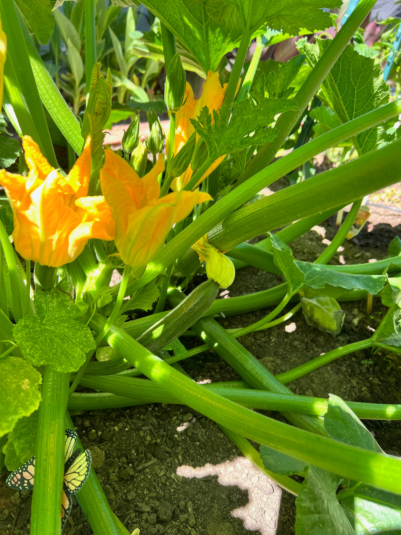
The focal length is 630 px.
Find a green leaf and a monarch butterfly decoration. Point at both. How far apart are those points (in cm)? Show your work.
Green leaf: pixel (350, 88), depth ≈ 88.9 cm
Monarch butterfly decoration: pixel (71, 473), depth ≈ 59.6 cm
Gap across the image ≈ 55.9 cm
Depth gap = 88.9 − 59.6 = 29.3 cm
Total distance = √(gap across the image² + depth gap²) = √(55.9² + 29.3²) = 63.1 cm
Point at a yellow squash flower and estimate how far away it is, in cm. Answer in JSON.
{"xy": [193, 112], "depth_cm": 73.8}
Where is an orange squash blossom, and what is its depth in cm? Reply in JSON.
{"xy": [141, 208], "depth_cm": 53.0}
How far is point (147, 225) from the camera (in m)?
0.531
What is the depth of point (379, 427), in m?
0.871
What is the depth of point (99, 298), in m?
0.679
